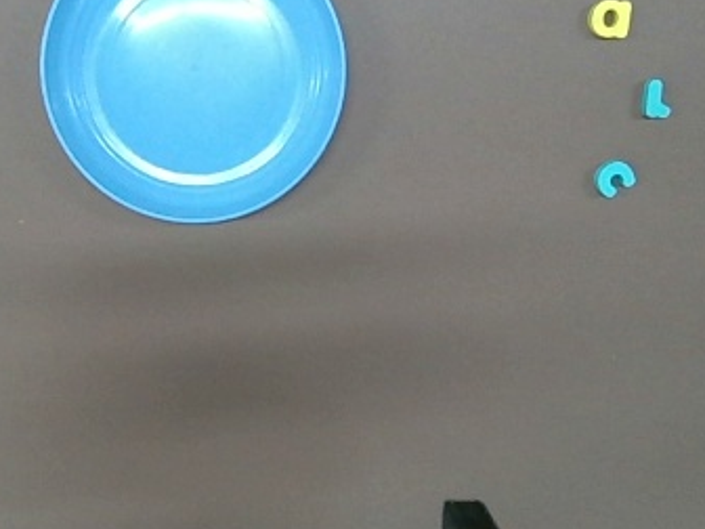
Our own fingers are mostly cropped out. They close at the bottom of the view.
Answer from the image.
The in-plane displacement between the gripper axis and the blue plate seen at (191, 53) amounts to 3.3 centimetres left and 13.3 centimetres up.
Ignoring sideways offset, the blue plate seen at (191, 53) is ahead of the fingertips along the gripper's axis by 38.8 centimetres.
